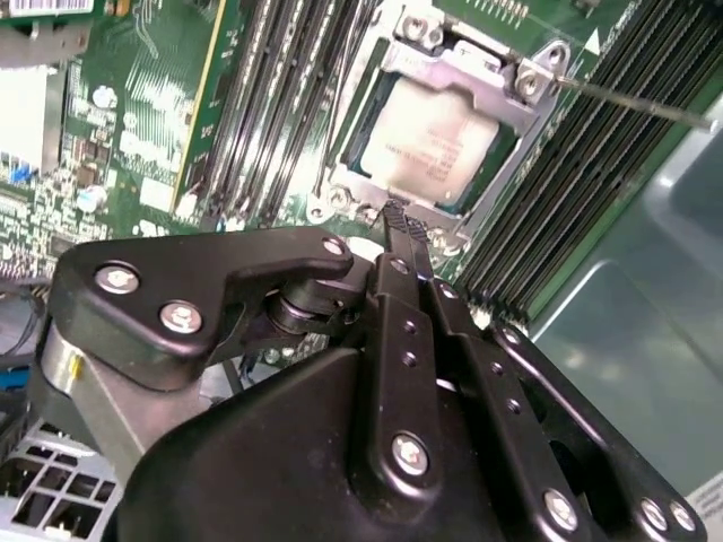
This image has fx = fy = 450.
camera range gap the cpu located at (x=436, y=134) over the thin metal lever located at (x=637, y=105):
4.7 centimetres
distance from the cpu located at (x=436, y=134) to the thin metal lever located at (x=637, y=105):
6.7 centimetres
sensor-to-point at (x=651, y=190) distance:
18.2 centimetres
farther one between the point at (x=286, y=358) and the point at (x=303, y=33):
the point at (x=286, y=358)
nearer the camera, the point at (x=129, y=19) or the point at (x=383, y=429):
the point at (x=383, y=429)
lens-to-point at (x=650, y=248) distance:
17.3 centimetres
